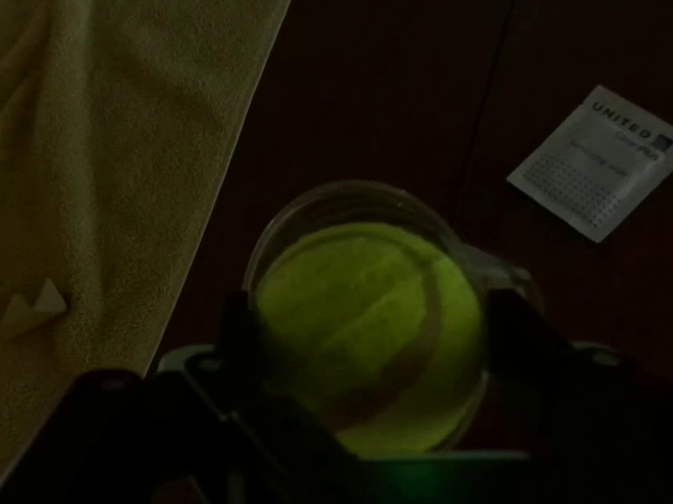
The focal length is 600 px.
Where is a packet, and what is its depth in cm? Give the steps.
Pixel: (605, 163)
Edges: (551, 212), (650, 113)
Apparent span = sqrt((650 - 551)^2 + (212 - 113)^2) = 140 px
Physical span ≈ 8.0 cm
Distance from the camera = focal length * physical span / apparent span = 600 * 8.0 / 140 = 34.3 cm
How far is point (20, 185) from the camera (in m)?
0.51
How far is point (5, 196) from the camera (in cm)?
50.8
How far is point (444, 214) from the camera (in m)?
0.38
